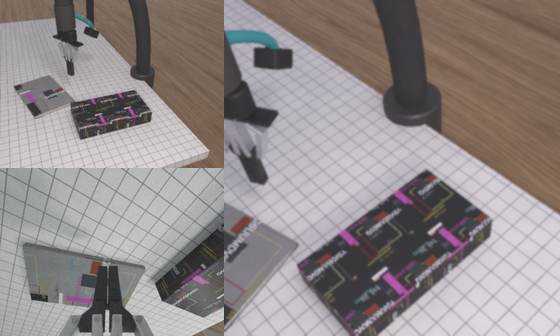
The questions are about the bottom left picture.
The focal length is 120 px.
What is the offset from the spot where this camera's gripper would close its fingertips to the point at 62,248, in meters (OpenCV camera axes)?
(-0.070, -0.026, 0.051)

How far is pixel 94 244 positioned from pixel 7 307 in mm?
253

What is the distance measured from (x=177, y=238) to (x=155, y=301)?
0.493 ft

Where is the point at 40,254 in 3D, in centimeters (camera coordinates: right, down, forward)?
(-10.4, 0.4, 17.8)

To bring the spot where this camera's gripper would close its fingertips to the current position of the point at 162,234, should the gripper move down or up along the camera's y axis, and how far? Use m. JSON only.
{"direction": "up", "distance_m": 0.045}

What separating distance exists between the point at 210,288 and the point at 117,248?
153 mm

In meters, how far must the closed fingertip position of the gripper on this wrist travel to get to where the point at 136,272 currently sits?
0.08

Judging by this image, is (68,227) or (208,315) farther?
(208,315)

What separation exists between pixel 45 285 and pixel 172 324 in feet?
1.07

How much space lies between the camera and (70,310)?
0.28 meters

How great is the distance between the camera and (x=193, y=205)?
153 millimetres

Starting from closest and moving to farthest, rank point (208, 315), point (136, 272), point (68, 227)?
point (68, 227) → point (136, 272) → point (208, 315)

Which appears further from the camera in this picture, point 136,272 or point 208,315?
point 208,315

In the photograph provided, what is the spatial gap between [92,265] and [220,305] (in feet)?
0.74

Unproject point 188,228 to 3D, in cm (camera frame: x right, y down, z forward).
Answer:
(10.7, -3.2, 17.0)

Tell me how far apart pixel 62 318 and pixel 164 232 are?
11.68 inches

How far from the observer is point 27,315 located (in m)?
0.28

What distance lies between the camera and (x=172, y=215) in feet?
0.52

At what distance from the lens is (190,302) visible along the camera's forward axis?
0.20 m

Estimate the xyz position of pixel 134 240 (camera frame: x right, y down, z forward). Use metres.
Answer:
(0.034, -0.017, 0.179)

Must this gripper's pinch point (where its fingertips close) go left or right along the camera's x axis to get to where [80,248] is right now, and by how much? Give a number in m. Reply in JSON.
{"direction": "left", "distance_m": 0.044}

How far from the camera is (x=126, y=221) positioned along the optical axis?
162mm

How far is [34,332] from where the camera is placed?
33.0 cm

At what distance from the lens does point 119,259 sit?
0.20 meters

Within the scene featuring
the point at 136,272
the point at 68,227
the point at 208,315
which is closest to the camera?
the point at 68,227

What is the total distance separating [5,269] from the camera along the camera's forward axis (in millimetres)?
205

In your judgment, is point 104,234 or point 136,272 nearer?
point 104,234
